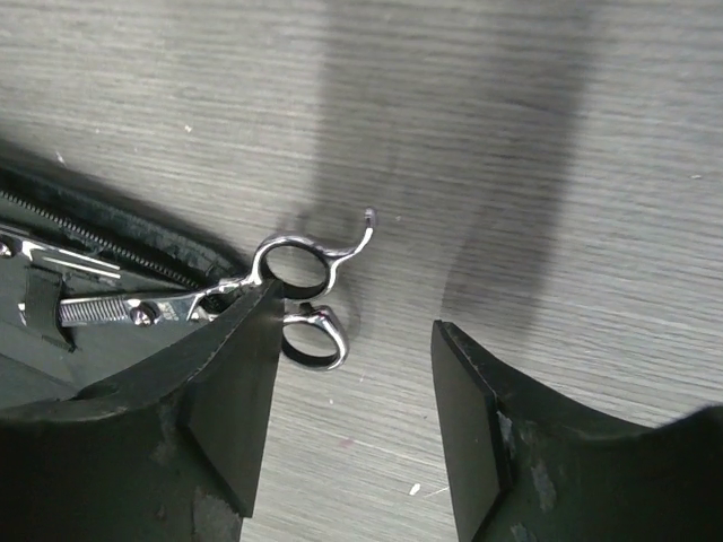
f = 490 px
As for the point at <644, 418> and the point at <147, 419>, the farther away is the point at <644, 418>.
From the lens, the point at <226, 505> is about 93 millimeters away.
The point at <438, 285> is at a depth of 153 millimeters.
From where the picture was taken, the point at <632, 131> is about 116 millimeters away.
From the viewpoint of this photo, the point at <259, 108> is 140 millimeters away.
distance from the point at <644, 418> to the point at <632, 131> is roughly 93 millimeters
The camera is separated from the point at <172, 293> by 173 millimeters.
